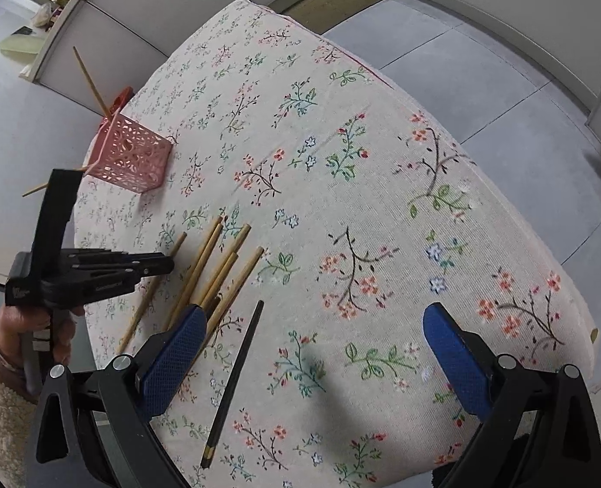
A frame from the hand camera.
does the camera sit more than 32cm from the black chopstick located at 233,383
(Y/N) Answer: N
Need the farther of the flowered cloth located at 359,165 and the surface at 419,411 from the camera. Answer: the flowered cloth located at 359,165
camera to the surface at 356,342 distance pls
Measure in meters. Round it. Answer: about 0.15m
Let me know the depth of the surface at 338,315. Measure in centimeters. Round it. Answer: about 16cm
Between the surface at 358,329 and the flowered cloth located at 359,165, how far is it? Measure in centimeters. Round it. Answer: about 11cm
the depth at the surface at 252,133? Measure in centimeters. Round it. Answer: about 24cm
